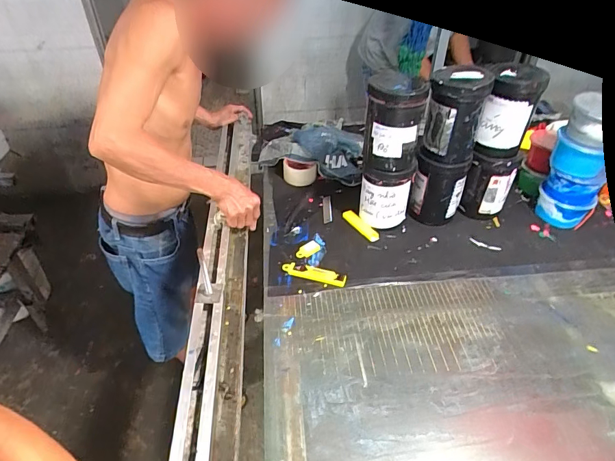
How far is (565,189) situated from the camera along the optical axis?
92.7 centimetres

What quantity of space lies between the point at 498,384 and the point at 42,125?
2.44m

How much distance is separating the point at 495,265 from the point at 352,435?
0.49 meters

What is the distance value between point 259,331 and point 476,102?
121.9cm

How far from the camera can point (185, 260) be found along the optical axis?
1.22m

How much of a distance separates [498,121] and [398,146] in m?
0.24

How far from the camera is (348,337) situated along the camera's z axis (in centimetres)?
70.9

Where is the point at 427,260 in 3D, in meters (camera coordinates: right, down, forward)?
(0.254, 0.064, 0.862)

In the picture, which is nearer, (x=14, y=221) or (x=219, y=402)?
(x=219, y=402)

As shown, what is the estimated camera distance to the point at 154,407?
1.40 metres

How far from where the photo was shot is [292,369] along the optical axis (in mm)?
661

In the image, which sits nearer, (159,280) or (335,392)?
(335,392)

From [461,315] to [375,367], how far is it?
208 millimetres

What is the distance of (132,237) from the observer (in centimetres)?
97.2

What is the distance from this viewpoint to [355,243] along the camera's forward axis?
91.6cm

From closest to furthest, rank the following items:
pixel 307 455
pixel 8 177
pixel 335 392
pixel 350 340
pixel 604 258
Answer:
pixel 307 455 < pixel 335 392 < pixel 350 340 < pixel 604 258 < pixel 8 177

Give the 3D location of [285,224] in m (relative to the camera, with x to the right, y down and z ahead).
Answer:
(-0.051, -0.015, 0.939)

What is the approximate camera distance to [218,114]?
126.9 cm

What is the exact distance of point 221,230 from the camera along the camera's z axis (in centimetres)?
88.8

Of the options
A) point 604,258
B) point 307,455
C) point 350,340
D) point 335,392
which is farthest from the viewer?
point 604,258

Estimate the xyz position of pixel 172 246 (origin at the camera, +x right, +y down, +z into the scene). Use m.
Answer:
(-0.355, 0.042, 1.070)

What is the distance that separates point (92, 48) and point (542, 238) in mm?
2075

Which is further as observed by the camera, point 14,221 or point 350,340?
point 14,221
